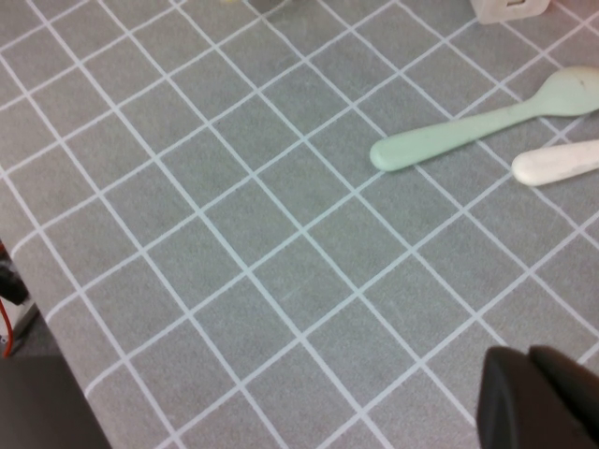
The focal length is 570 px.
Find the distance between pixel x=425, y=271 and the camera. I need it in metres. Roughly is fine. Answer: roughly 0.31 m
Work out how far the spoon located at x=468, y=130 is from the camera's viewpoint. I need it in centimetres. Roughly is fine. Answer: roughly 34 cm
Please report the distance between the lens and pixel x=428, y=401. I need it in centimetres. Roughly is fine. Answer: roughly 28 cm
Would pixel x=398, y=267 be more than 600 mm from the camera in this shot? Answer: no
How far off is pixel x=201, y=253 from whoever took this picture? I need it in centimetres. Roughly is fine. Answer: roughly 32 cm
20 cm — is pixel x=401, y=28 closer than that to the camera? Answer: no
